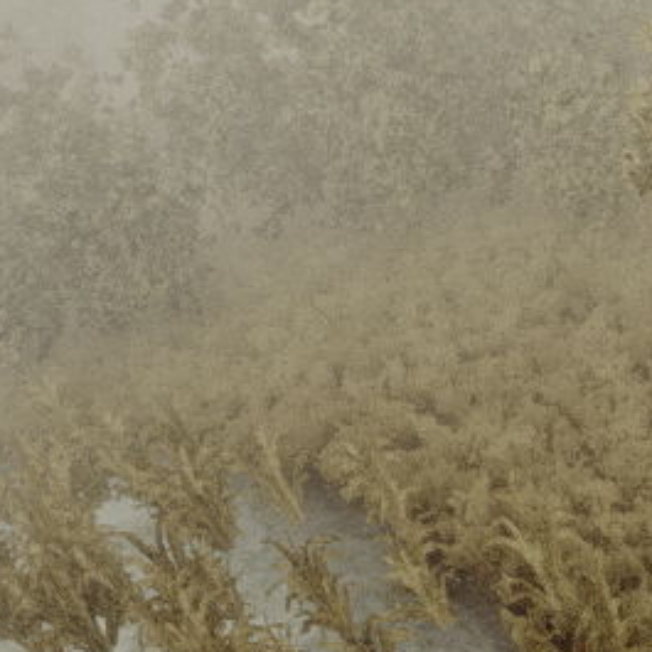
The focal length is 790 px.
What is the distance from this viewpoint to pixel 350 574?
946 centimetres

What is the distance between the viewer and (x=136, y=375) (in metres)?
15.7

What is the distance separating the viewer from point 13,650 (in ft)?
36.3

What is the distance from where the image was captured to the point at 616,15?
14776mm

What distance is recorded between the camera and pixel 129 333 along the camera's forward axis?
17.0 meters

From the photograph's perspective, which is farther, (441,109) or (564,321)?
(441,109)

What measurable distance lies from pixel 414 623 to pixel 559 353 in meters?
3.97

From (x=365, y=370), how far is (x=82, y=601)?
509cm

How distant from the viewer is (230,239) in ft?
68.4

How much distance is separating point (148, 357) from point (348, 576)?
7997mm

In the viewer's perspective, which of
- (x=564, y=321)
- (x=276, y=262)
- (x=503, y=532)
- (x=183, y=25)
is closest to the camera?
(x=503, y=532)

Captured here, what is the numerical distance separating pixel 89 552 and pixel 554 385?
615 centimetres

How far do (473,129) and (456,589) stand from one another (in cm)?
914

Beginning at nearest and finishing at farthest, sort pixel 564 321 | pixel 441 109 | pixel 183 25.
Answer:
1. pixel 564 321
2. pixel 441 109
3. pixel 183 25

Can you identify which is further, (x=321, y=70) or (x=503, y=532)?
(x=321, y=70)

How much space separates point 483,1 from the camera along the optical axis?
1552 centimetres

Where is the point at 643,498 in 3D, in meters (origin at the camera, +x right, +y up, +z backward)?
(3.36, -1.77, -8.56)

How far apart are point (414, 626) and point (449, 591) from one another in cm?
50

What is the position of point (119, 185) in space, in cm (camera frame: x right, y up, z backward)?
(-405, 282, -1524)

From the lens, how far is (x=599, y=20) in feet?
49.7

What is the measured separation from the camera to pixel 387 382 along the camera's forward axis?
38.5ft

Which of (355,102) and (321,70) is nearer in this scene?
(321,70)

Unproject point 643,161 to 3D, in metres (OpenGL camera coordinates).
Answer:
(3.25, 1.72, -7.92)
